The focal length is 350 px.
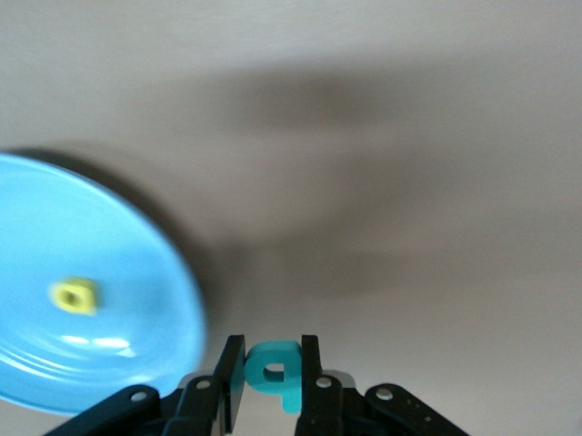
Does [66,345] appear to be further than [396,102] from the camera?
Yes

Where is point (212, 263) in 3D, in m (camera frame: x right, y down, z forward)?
(-0.052, 0.027, 0.224)

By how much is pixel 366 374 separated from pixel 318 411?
18.1cm

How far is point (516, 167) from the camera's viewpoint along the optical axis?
0.626 feet

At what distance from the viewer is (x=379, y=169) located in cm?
19.5

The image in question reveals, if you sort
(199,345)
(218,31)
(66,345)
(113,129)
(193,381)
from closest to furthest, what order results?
1. (193,381)
2. (218,31)
3. (113,129)
4. (199,345)
5. (66,345)

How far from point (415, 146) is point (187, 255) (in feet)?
0.49

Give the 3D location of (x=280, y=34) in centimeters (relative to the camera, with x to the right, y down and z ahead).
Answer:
(-0.6, -9.0, 16.8)

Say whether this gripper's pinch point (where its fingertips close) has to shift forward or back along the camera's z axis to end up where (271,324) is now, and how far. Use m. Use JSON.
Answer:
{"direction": "forward", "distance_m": 0.079}

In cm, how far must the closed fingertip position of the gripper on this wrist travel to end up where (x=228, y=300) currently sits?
8.0

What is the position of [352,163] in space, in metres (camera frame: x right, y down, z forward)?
(0.032, -0.032, 0.194)

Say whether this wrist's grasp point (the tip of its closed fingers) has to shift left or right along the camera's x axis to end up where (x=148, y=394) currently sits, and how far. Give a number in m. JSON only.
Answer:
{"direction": "left", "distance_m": 0.035}

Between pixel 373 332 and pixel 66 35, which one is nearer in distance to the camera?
pixel 66 35

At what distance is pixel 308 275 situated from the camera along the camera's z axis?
0.739 ft

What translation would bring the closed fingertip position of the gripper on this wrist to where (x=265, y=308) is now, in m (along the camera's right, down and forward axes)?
(-0.008, -0.004, 0.073)

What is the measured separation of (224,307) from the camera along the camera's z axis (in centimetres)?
23.9

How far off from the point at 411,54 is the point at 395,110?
0.03 metres

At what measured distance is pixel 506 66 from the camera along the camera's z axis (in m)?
0.17

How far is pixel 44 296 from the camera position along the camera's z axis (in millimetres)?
234

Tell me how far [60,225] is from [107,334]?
0.09 m

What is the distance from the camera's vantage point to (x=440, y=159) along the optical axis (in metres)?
0.19

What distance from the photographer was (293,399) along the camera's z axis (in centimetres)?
16.0

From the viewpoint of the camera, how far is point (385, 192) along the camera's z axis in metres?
0.20

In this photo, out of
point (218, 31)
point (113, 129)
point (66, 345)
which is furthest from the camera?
point (66, 345)

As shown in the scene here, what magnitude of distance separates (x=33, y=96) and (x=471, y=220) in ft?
0.83

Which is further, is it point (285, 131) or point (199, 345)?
point (199, 345)

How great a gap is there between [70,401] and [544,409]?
0.36m
